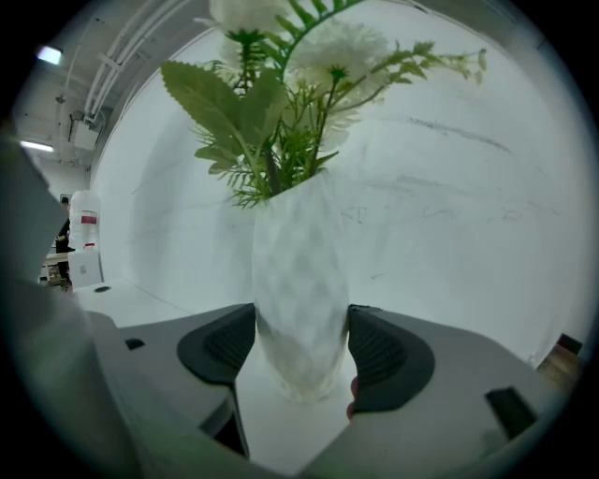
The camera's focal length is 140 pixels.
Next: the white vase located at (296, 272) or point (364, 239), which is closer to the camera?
the white vase located at (296, 272)
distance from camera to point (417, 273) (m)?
0.143 metres
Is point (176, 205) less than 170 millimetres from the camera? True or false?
false
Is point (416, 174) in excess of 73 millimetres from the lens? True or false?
true
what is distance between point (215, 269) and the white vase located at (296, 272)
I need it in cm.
17.9 centimetres
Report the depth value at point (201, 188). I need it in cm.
21.1 centimetres
